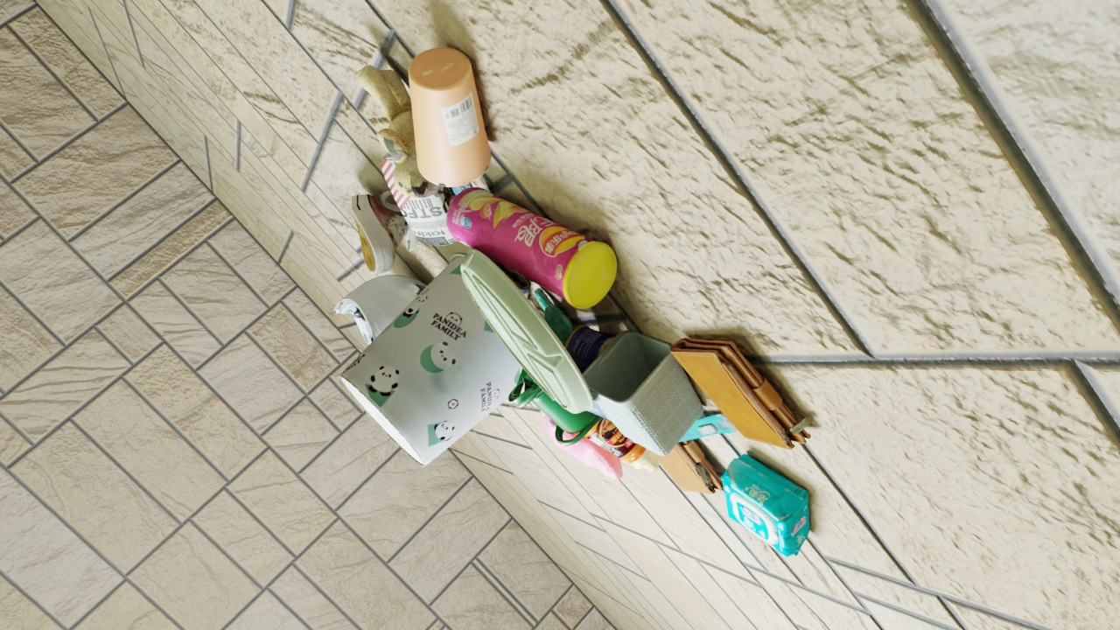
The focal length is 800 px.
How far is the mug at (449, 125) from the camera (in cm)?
79.0
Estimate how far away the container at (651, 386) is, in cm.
92.2
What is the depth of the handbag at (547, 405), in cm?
107.6
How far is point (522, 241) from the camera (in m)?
0.839
